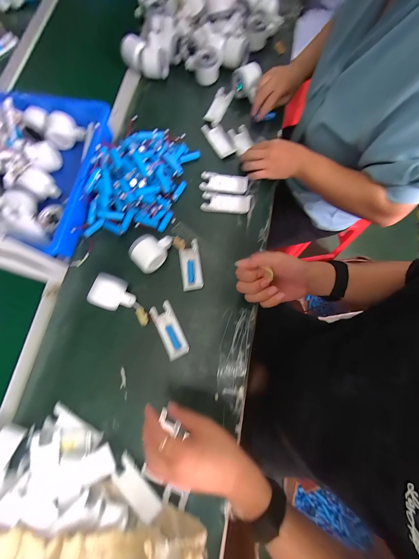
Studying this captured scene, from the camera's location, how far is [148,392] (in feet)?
1.397

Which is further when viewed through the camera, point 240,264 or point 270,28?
point 270,28

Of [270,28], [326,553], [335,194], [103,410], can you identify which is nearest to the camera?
[326,553]

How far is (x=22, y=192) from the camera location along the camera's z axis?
473 millimetres

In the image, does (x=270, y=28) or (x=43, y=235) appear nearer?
(x=43, y=235)

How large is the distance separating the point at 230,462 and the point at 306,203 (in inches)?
25.63

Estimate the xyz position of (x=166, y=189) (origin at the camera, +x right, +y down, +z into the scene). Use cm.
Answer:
(-9.3, -19.3, 47.3)

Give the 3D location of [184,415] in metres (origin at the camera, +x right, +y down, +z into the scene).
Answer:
(-0.037, 0.200, 0.327)

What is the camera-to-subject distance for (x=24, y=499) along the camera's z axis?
34.9cm

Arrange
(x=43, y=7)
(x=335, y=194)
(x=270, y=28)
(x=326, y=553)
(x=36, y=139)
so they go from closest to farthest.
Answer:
1. (x=326, y=553)
2. (x=335, y=194)
3. (x=36, y=139)
4. (x=270, y=28)
5. (x=43, y=7)

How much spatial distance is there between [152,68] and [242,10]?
1.079 ft

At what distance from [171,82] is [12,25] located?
686mm

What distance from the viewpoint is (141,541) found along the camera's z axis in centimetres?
35.1

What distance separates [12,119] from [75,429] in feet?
2.164

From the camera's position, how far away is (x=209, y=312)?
1.469 feet

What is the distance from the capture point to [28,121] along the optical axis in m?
0.513

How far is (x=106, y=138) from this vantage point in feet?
1.821

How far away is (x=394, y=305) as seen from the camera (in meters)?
0.341

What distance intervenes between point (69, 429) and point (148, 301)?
0.258 metres

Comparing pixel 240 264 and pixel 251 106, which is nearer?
pixel 240 264

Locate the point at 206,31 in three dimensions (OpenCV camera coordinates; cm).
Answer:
(-0.7, -63.8, 57.0)

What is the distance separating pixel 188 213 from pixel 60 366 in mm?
408

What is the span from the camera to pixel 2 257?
0.330 m
